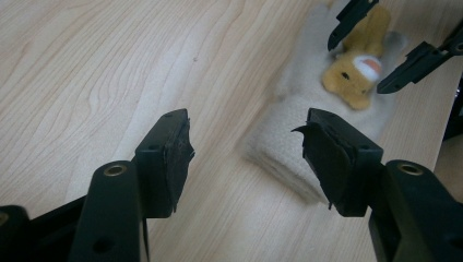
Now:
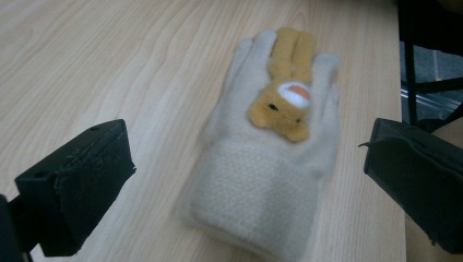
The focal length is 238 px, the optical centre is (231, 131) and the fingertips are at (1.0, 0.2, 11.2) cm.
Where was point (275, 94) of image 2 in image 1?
[350, 64]
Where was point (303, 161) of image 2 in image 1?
[358, 126]
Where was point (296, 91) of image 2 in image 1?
[370, 64]
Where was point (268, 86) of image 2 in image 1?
[343, 56]
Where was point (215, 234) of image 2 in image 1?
[272, 170]
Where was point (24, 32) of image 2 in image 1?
out of view
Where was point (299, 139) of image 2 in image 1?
[360, 107]
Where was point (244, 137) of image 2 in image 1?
[314, 96]
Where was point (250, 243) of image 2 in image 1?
[303, 181]
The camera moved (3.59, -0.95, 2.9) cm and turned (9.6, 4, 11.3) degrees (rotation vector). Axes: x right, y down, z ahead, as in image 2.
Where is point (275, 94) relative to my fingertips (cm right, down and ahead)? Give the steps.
Same point in image 1: (350, 64)
Lens distortion: small
Corrected for the turn = (350, 64) rotated by (-9.6, -4, -11.3) degrees = (315, 88)
Parallax in x = 315 - 275 = 40 px
Pixels from centre = 315 - 231 = 84 px
Depth = (focal length × move right - pixels from centre × move ahead) / parallax = (238 × 3.59 - 84 × 2.9) / 40 = (854.42 - 243.6) / 40 = 610.82 / 40 = 15.3 cm
Right of the camera = (x - centre x) × depth / focal length = (275 - 231) × 15.3 / 238 = 2.8 cm
Down from the camera = (y - centre y) × depth / focal length = (94 - 131) × 15.3 / 238 = -2.4 cm
From the fingertips = (right, down, depth) - fingertips = (2.8, -2.4, 15.3) - (1.0, 0.2, 11.2) = (1.8, -2.6, 4.1) cm
Between the fingers? no
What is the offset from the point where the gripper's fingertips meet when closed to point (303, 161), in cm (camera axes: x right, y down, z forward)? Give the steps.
Same point in image 1: (358, 126)
Lens distortion: small
Corrected for the turn = (358, 126) rotated by (-9.6, -4, -11.3) degrees = (338, 143)
Parallax in x = 338 - 303 = 35 px
Pixels from centre = 338 - 231 = 107 px
Depth = (focal length × move right - pixels from centre × move ahead) / parallax = (238 × 3.59 - 107 × 2.9) / 35 = (854.42 - 310.3) / 35 = 544.12 / 35 = 15.5 cm
Right of the camera = (x - centre x) × depth / focal length = (303 - 231) × 15.5 / 238 = 4.7 cm
Down from the camera = (y - centre y) × depth / focal length = (161 - 131) × 15.5 / 238 = 2.0 cm
From the fingertips = (right, down, depth) - fingertips = (4.7, 2.0, 15.5) - (1.0, 0.2, 11.2) = (3.7, 1.8, 4.3) cm
Between the fingers? no
